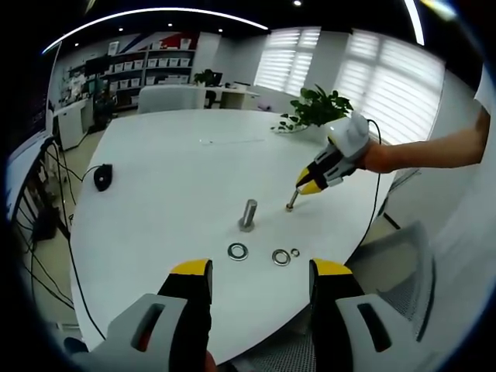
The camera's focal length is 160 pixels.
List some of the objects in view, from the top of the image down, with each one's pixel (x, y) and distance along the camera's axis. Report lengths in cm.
white storage bin: [173, 62]; 274.8 cm
white storage bin: [184, 62]; 291.0 cm
gray office chair: [157, 98]; 85.7 cm
green potted plant: [315, 108]; 85.3 cm

